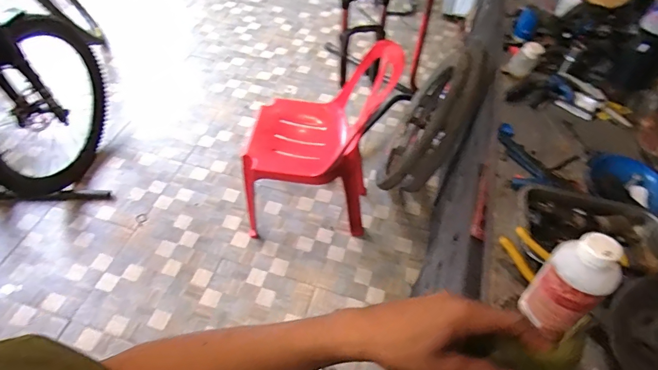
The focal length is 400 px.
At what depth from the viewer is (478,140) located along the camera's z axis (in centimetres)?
127.7

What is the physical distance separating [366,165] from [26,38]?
1.425 m

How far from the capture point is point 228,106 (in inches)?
86.58

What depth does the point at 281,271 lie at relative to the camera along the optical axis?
5.320 feet

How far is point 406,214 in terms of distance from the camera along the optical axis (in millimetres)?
1833

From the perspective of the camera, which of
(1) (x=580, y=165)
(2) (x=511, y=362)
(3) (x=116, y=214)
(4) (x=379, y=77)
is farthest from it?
(3) (x=116, y=214)

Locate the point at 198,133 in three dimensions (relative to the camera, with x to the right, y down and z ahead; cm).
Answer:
(-69.5, -27.6, 213.3)

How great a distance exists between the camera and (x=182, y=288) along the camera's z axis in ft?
5.076

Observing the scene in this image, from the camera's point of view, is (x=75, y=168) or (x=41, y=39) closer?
(x=41, y=39)

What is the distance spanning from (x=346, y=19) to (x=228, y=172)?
0.982m

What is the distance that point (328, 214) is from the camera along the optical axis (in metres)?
1.786

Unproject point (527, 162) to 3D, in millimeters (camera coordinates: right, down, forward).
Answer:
(423, -48, 856)

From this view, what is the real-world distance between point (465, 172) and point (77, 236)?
1.539 metres

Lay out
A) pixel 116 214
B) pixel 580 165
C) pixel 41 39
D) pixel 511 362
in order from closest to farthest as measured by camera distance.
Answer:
1. pixel 511 362
2. pixel 580 165
3. pixel 41 39
4. pixel 116 214

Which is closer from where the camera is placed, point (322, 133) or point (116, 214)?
point (322, 133)

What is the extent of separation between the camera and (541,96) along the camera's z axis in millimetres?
968

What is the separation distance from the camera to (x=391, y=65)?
128.3 centimetres

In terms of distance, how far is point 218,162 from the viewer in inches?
77.19

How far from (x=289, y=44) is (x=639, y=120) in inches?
85.09

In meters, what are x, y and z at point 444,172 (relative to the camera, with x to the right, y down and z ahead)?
(0.485, -0.051, 1.689)

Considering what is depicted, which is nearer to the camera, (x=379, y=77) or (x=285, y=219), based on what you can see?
(x=379, y=77)

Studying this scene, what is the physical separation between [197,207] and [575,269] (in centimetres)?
158.6

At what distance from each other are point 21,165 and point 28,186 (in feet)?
1.448
